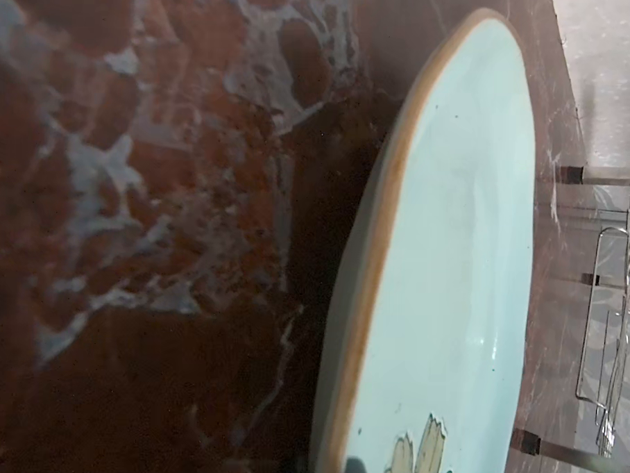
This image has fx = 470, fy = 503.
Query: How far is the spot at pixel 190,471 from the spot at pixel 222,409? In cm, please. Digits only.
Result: 1.2
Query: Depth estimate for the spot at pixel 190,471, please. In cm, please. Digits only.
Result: 9.7
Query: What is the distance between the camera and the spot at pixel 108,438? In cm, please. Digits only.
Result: 8.2
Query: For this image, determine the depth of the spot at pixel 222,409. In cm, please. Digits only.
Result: 10.2
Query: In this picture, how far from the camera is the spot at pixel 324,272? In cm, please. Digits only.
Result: 12.7
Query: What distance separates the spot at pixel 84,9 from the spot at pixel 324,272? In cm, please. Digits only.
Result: 7.9
